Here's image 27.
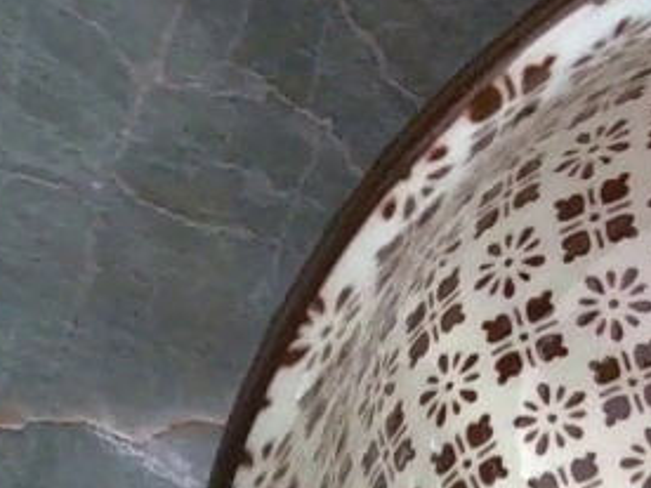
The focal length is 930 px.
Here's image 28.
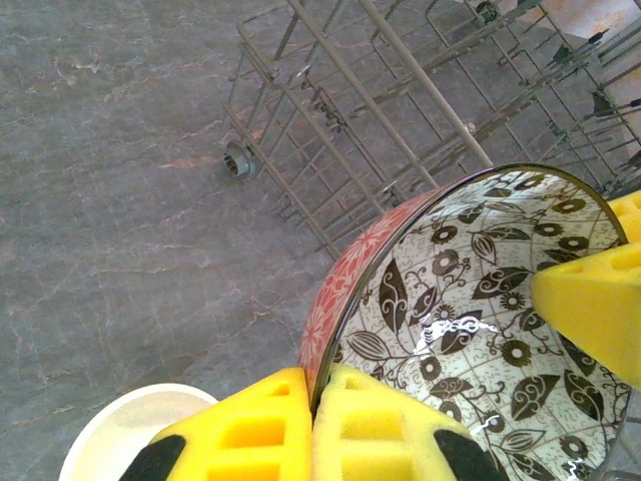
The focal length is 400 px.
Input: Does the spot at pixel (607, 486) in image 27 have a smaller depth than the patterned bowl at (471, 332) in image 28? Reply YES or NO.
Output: YES.
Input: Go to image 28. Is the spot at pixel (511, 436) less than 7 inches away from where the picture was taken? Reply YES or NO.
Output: YES.
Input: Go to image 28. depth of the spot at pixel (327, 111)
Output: 18.1 inches.
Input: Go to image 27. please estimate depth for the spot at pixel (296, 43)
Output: 4.6 inches.
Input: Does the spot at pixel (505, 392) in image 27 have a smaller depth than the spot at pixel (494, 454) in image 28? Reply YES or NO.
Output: YES.
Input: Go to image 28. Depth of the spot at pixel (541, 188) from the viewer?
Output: 4.2 inches.
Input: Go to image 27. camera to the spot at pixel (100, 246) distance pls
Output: 4.8 inches.
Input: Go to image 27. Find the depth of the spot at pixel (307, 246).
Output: 4.8 inches.
